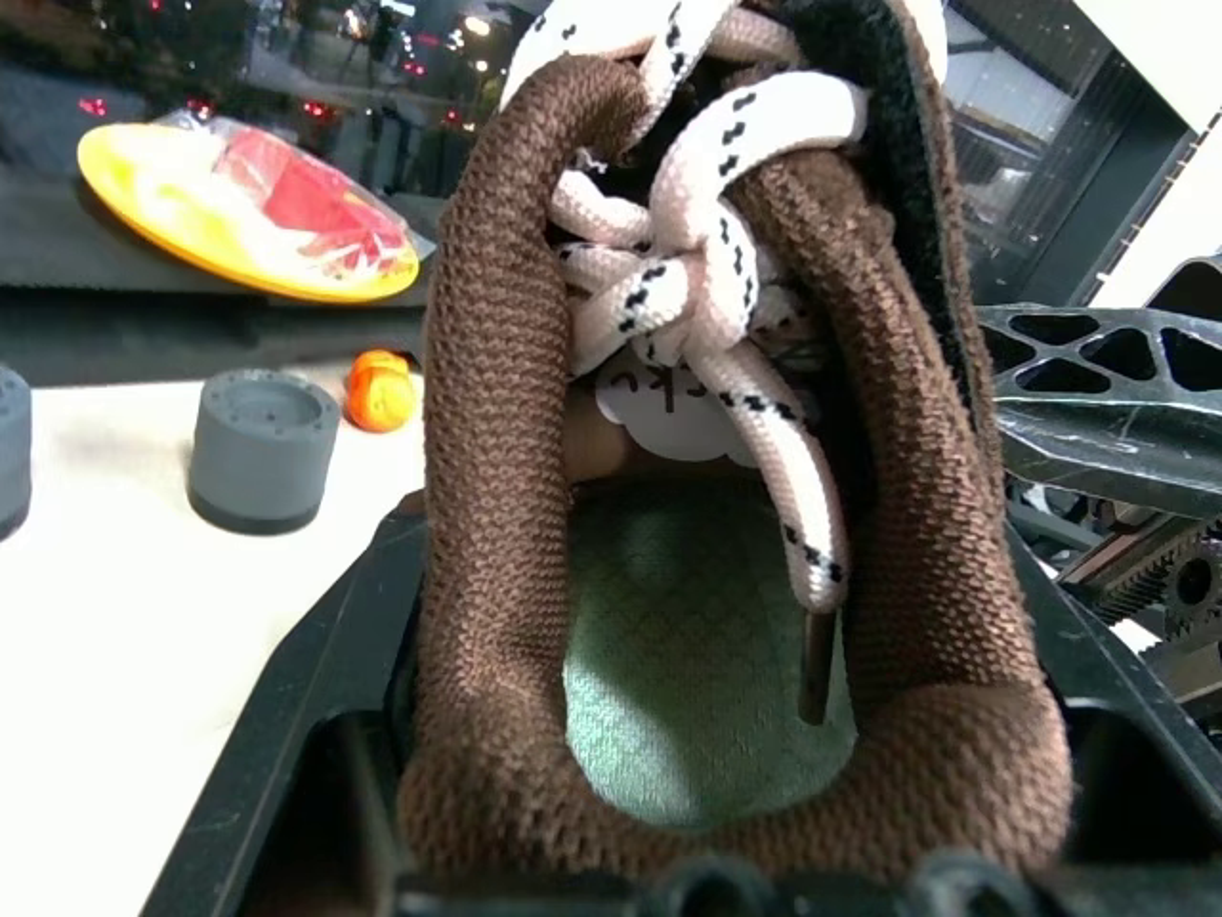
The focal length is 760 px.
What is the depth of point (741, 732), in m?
0.09
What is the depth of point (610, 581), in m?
0.09
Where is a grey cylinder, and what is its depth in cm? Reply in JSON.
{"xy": [264, 425], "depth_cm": 33.6}
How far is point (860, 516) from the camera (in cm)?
6.2
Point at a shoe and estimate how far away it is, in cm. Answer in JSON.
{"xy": [642, 572], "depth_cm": 9.3}
